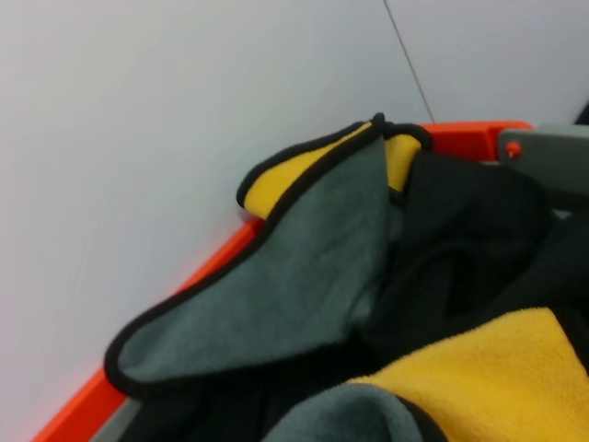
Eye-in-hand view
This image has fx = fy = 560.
* **the plain light wall at pixel 185,92 camera depth:** 15.0 inches.
* **depth at pixel 116,263:** 14.6 inches.
* **lens-to-pixel 329,115 distance:** 17.8 inches.
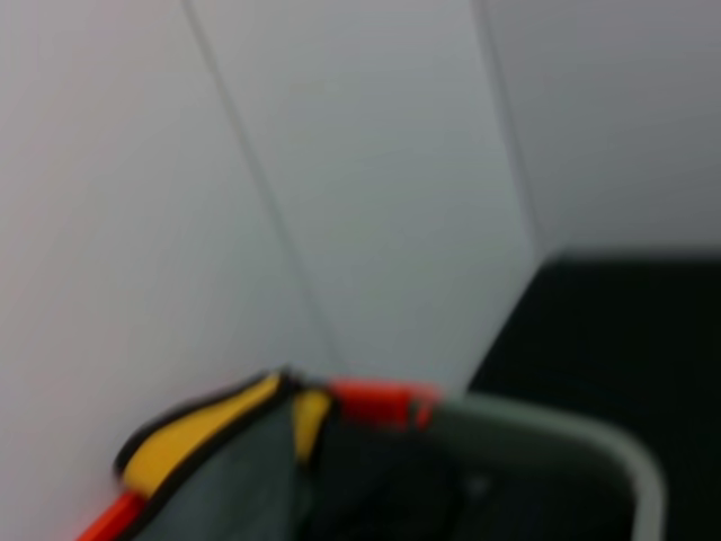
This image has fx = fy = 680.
* **pixel 675,343 camera depth:** 25.8 inches.
* **depth at pixel 287,55:** 18.4 inches.
* **lens-to-pixel 133,366 distance:** 14.8 inches.
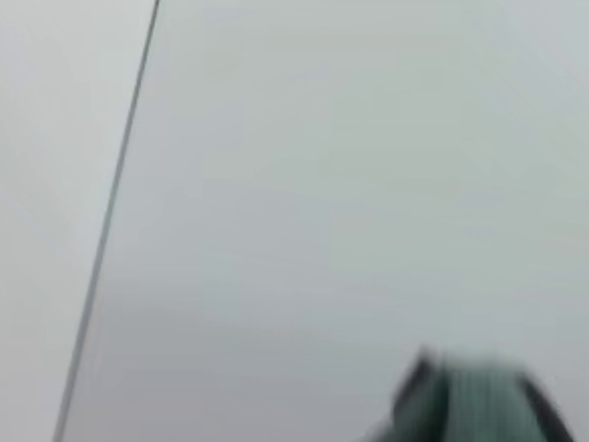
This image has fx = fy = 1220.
* **pixel 105,159 camera depth:** 36.2 inches.
* **depth at pixel 569,372:** 35.6 inches.
* **lens-to-pixel 230,67 distance:** 37.2 inches.
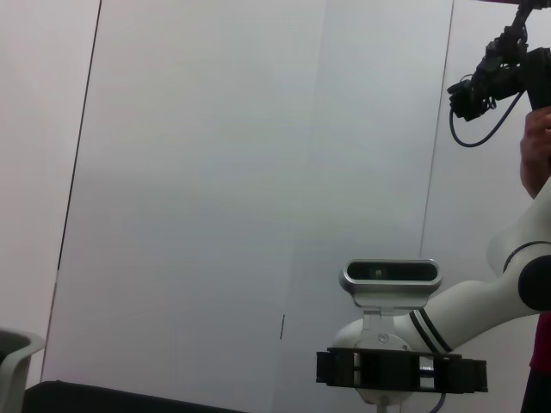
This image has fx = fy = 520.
* **pixel 492,347 camera depth:** 41.0 inches.
* **depth at the pale panelled wall at pixel 216,190:** 35.3 inches.
* **lens-to-pixel 43,92 distance:** 30.0 inches.
